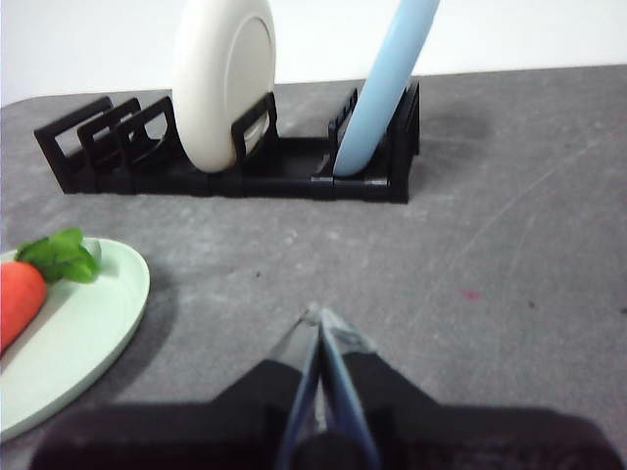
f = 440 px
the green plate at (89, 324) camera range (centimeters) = 31.9
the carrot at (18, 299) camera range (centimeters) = 31.1
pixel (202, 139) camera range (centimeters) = 40.0
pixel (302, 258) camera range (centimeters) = 35.7
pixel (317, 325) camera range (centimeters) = 11.6
